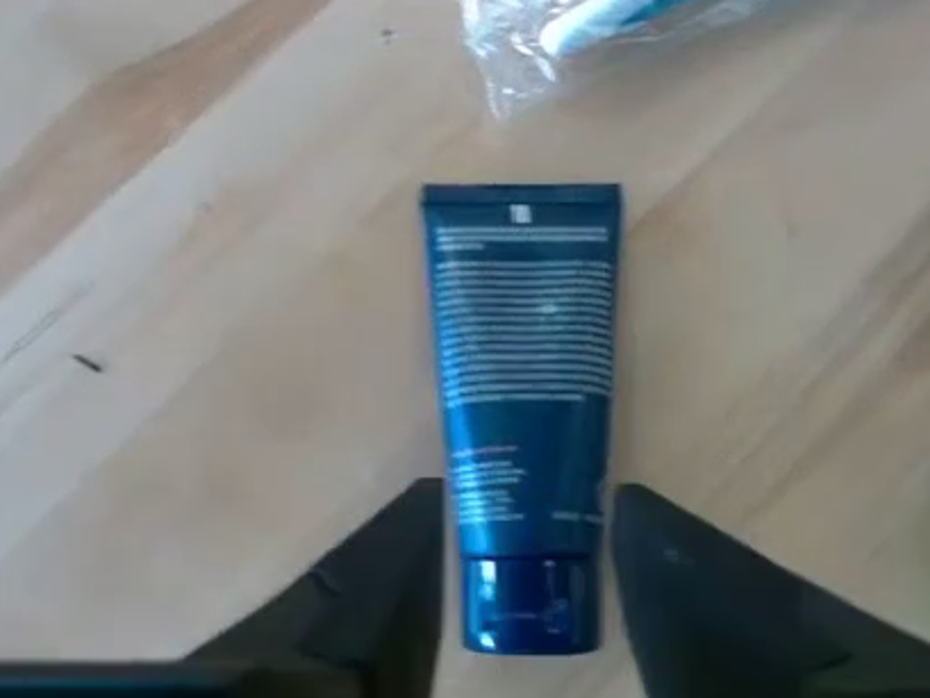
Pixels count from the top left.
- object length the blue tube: 0.09 m
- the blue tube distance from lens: 0.14 m
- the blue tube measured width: 0.03 m
